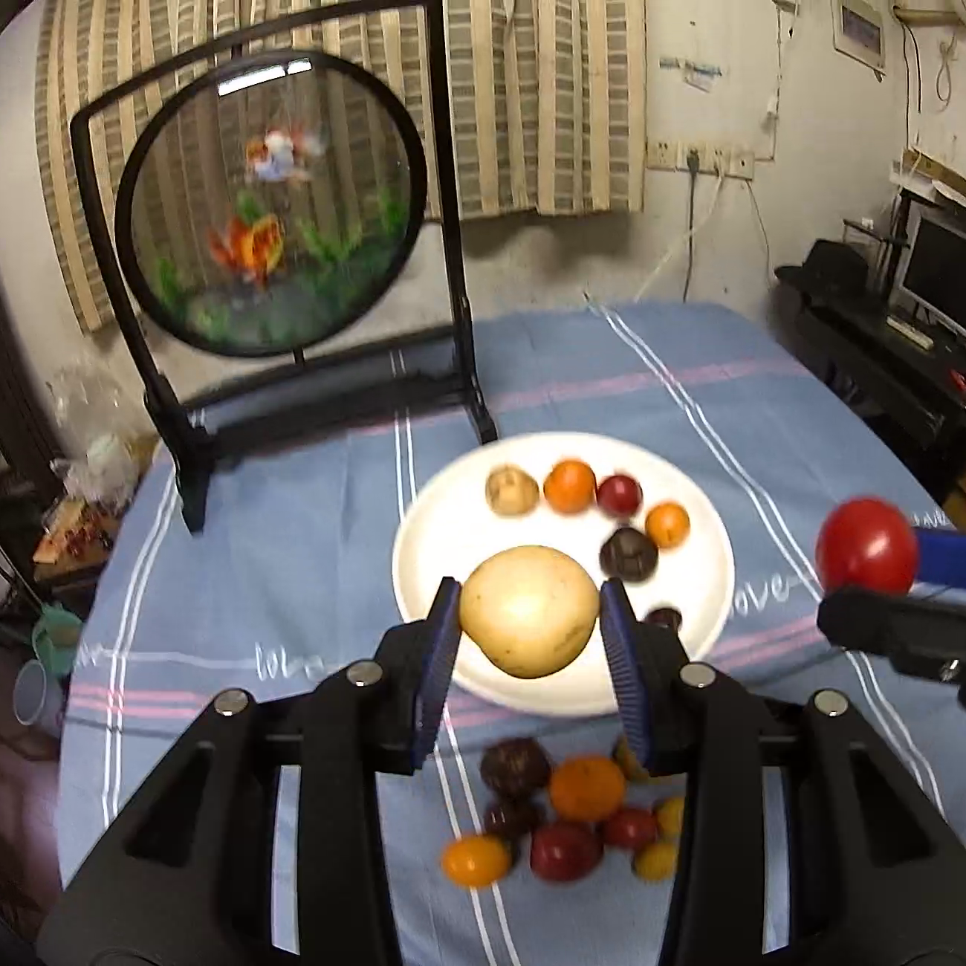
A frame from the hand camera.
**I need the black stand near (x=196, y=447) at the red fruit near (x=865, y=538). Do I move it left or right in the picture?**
Right.

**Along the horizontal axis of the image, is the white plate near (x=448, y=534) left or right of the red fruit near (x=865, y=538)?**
Left.

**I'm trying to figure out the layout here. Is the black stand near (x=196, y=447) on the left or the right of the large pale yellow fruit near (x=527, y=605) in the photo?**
Left.

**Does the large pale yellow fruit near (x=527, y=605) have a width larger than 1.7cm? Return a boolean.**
True

